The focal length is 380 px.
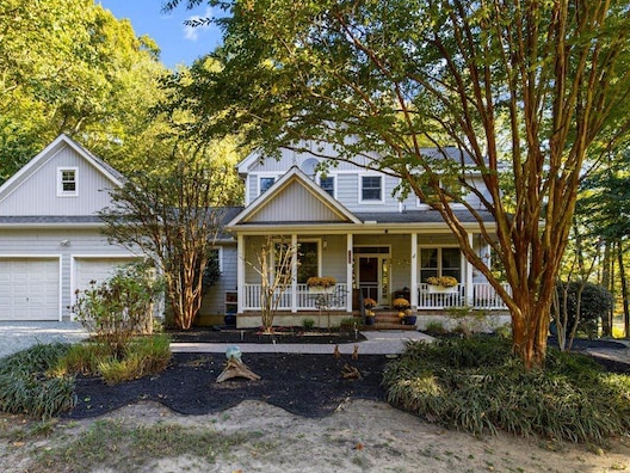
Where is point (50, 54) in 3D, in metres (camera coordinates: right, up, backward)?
(-9.98, 6.86, -13.70)

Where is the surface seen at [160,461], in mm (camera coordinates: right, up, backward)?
(-1412, -2047, -3366)

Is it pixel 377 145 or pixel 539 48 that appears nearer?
pixel 539 48

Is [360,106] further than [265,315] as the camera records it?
No

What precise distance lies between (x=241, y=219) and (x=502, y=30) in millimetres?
8213

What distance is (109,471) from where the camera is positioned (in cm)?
320

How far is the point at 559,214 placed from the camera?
5.38 m

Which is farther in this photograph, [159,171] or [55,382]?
[159,171]

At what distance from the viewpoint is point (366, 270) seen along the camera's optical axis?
1355cm

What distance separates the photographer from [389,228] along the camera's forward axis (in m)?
11.7

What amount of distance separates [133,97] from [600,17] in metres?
19.3

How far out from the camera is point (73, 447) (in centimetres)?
351

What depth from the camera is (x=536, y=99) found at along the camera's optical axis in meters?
5.17

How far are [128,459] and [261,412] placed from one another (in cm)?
156

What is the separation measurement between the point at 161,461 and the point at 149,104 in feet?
63.5

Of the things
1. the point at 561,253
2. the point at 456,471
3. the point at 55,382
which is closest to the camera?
the point at 456,471

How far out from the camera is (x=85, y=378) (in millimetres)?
5306

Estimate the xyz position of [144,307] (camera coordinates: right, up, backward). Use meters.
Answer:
(-2.98, -1.24, -6.43)

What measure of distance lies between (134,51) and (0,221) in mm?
15957

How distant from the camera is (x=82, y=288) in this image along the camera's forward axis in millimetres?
11696

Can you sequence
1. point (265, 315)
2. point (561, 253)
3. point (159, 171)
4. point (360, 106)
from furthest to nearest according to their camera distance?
point (159, 171), point (265, 315), point (360, 106), point (561, 253)

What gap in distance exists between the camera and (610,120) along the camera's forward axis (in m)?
5.58

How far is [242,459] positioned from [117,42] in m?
24.5
